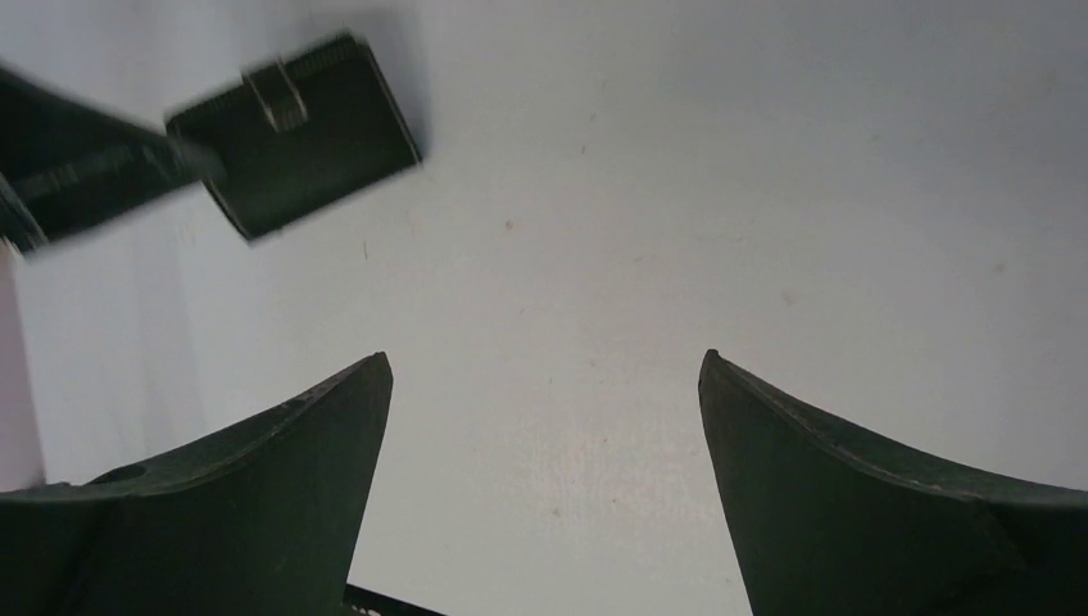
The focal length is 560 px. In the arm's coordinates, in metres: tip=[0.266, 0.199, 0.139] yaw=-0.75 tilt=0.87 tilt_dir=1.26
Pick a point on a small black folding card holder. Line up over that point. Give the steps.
Small black folding card holder: at (307, 135)
Going straight down, the gripper lands at: (667, 313)
Error right in the image ≈ -0.172 m
Error up in the image ≈ 0.087 m
Image right, in the arm's axes = (cos(yaw), sin(yaw)) = (cos(-0.75), sin(-0.75)) = (0.732, -0.682)
Image up, in the arm's axes = (-sin(yaw), cos(yaw)) = (0.682, 0.732)
Move = error right × image right + error up × image up = -0.172 × (0.732, -0.682) + 0.087 × (0.682, 0.732) = (-0.067, 0.181) m
Goal = tip + move = (0.266, 0.199) + (-0.067, 0.181) = (0.199, 0.380) m
Length of the move = √((-0.067)² + 0.181²) = 0.193 m
Lined up already (within 0.02 m)? 0.193 ≥ 0.02, so no
